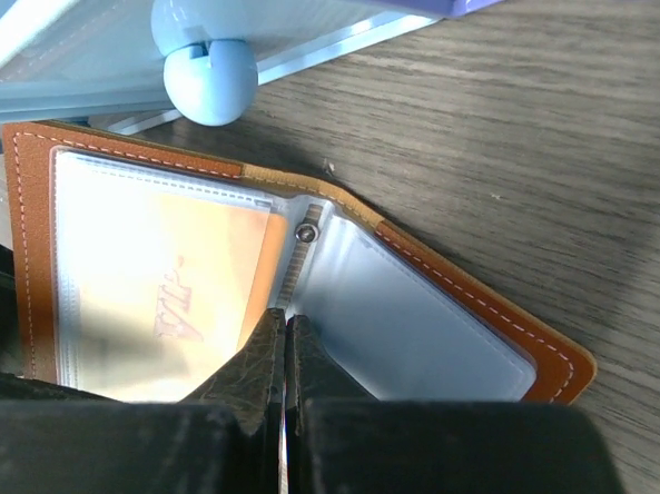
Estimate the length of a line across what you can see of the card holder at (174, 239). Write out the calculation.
Real span ≈ 14.9 cm
Opposite edges: (14, 245), (594, 369)
Span in the image = √((594 − 14)² + (369 − 245)²) = 593 px
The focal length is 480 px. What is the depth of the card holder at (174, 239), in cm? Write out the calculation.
Depth = focal length × real span / span in the image = 480 × 14.9 / 593 = 12.1 cm
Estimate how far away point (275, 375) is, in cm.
9.3
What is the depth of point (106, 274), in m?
0.137
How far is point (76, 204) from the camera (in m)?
0.127
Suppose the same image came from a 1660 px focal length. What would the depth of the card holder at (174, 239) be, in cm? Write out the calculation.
Depth = focal length × real span / span in the image = 1660 × 14.9 / 593 = 41.7 cm
